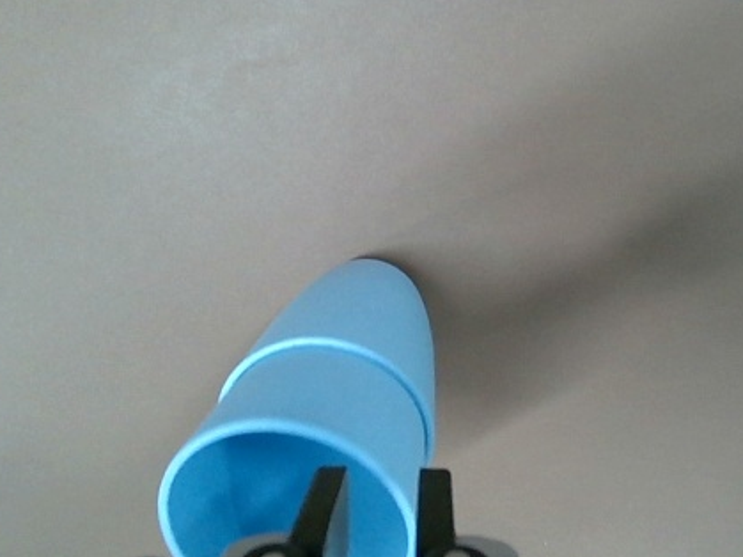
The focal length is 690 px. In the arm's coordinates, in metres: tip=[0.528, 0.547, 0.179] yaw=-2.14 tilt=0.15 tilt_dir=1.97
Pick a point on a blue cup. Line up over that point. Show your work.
Blue cup: pixel (339, 385)
Where the gripper would land: (409, 413)
Offset right in the picture ~ -0.016 m
Offset up in the picture ~ 0.019 m
Picture right, in the arm's axes = (cos(yaw), sin(yaw)) = (cos(-2.14), sin(-2.14)) = (-0.539, -0.842)
Picture up, in the arm's axes = (-sin(yaw), cos(yaw)) = (0.842, -0.539)
Move = offset right * picture right + offset up * picture up = -0.016 * (-0.539, -0.842) + 0.019 * (0.842, -0.539) = (0.025, 0.003) m
New position = tip + move = (0.528, 0.547) + (0.025, 0.003) = (0.553, 0.550) m
Distance to move = sqrt(0.025**2 + 0.003**2) = 0.025 m
Lined up before moving (within 0.02 m)? 0.025 >= 0.02, so no
